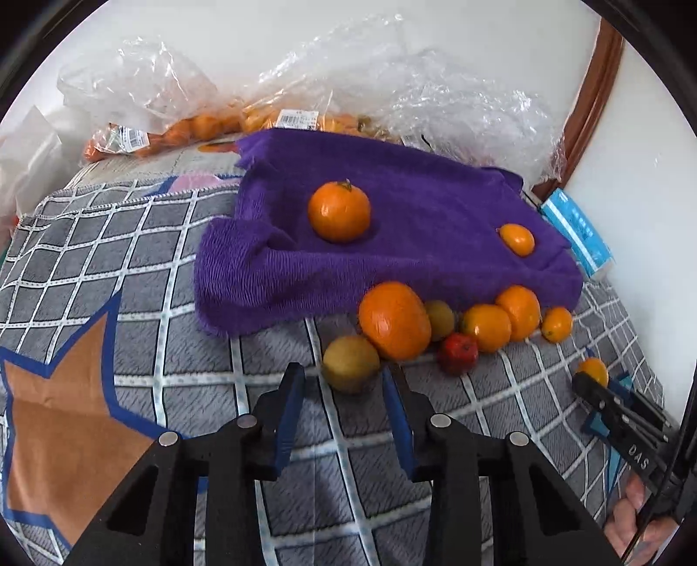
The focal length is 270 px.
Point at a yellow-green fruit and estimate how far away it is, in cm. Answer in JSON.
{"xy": [351, 364], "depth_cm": 11.5}
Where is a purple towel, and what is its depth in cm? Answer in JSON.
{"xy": [414, 227], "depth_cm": 22.0}
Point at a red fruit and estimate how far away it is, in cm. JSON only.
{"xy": [458, 354], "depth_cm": 13.5}
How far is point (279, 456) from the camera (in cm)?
6.8
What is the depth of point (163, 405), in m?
0.095
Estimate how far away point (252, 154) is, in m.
0.186
